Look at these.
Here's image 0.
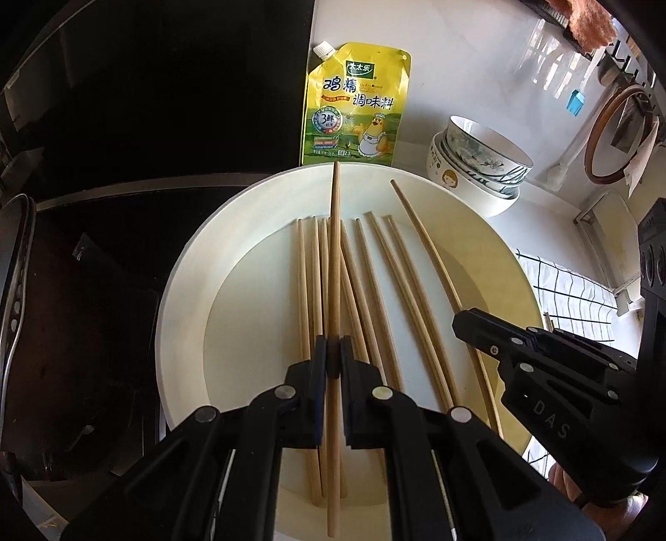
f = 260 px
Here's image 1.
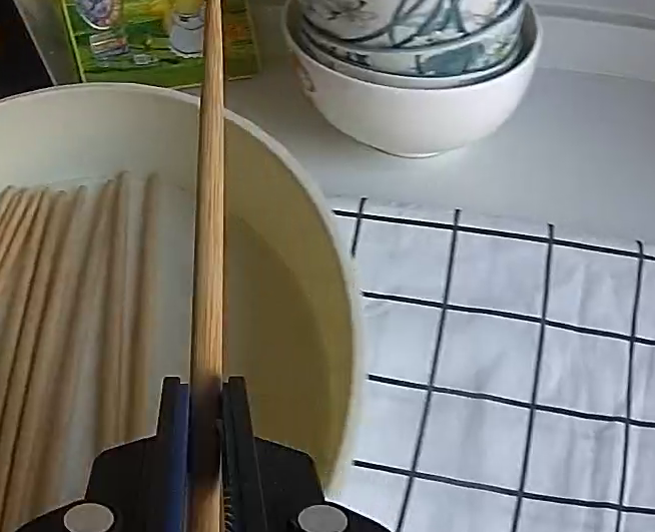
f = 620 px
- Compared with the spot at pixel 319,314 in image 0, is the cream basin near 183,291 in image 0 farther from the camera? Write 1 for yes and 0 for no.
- 0
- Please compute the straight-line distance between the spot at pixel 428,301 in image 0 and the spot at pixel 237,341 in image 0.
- It's about 0.166 m.
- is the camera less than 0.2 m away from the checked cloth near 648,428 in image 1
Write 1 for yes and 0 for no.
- 0
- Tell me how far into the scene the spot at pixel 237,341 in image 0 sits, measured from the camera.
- Approximately 0.179 m.
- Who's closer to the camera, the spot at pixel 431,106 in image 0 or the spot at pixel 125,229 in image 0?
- Closer: the spot at pixel 125,229 in image 0
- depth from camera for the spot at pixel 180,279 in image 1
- Its depth is about 0.272 m.
